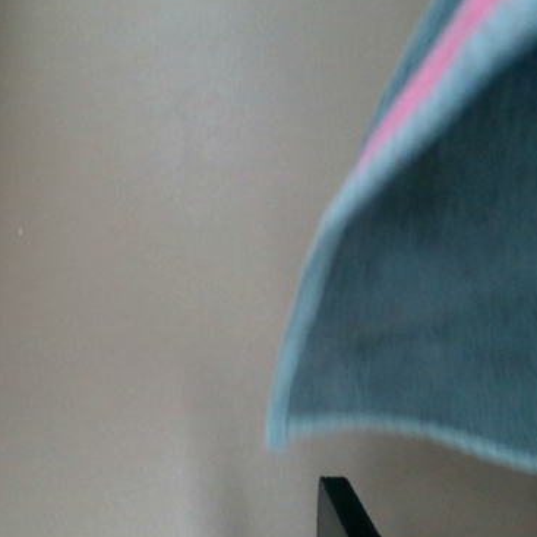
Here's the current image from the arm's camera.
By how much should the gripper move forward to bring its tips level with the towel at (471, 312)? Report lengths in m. 0.073 m forward.
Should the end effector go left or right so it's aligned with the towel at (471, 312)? Right!
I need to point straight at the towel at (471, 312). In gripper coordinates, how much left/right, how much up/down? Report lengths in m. 0.127 m right / 0.040 m up.
